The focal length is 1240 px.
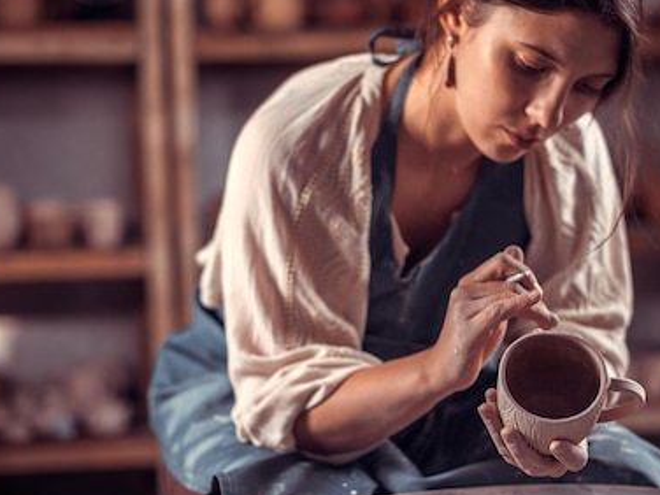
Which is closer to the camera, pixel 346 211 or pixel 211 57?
pixel 346 211

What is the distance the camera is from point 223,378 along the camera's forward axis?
1588mm

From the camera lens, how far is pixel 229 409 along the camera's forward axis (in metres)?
1.54

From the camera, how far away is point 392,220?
61.0 inches

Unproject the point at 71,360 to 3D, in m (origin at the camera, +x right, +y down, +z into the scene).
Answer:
(-0.73, 0.32, 3.59)

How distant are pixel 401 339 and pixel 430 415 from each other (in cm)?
11

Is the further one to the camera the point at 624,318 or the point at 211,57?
the point at 211,57

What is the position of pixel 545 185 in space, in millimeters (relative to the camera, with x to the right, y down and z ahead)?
(278, -80, 1584)

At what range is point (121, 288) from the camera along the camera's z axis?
3.59 m

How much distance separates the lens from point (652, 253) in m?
3.32

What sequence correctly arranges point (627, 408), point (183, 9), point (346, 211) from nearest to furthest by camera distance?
point (627, 408) → point (346, 211) → point (183, 9)

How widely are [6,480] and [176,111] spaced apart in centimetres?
122

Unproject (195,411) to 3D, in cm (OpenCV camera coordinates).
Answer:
(-17, 20, 155)

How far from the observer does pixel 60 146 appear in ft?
11.5

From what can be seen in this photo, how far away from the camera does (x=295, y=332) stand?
1445 millimetres

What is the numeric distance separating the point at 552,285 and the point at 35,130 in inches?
88.4

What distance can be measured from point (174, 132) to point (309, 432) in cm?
186

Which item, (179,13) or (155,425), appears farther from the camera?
(179,13)

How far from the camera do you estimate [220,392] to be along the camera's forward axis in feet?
5.13

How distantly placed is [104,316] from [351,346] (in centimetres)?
218

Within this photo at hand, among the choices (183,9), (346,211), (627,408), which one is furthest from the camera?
(183,9)

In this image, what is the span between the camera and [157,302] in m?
3.17

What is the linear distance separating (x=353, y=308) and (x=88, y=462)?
184 centimetres
